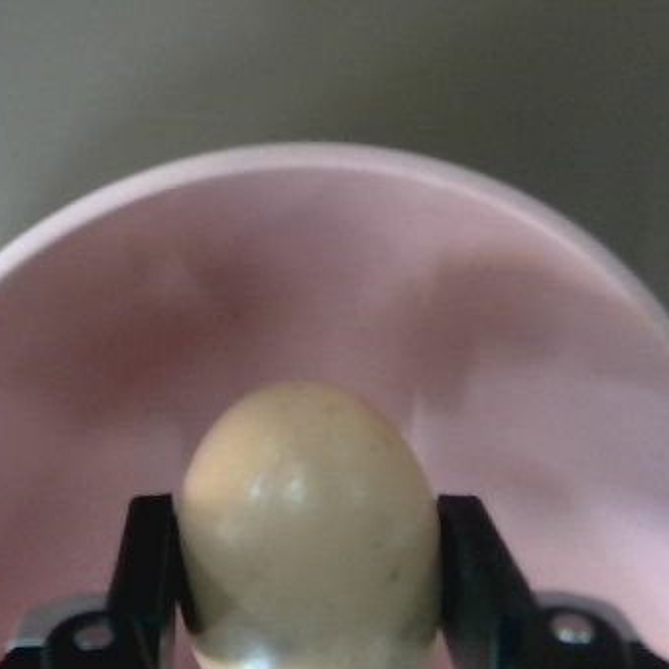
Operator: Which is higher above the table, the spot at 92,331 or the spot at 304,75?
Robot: It's the spot at 92,331.
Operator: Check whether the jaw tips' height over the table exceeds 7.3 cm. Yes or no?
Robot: No
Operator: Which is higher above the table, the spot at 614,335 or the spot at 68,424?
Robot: The spot at 614,335 is higher.
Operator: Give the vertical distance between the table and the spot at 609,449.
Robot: Its height is 3.6 cm.
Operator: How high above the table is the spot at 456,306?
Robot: It's 2.3 cm up.
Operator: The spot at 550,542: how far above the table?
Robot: It's 2.7 cm up.
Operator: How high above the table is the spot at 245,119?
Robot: Its height is 0.0 cm.
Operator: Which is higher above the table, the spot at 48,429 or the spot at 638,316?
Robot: The spot at 638,316 is higher.
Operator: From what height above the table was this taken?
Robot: It's 17.6 cm up.
